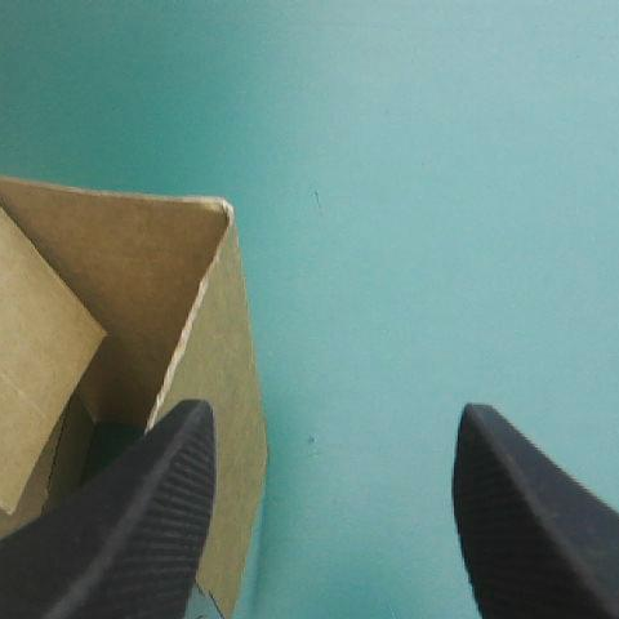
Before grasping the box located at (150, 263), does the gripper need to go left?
Yes.
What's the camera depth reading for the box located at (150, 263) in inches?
9.9
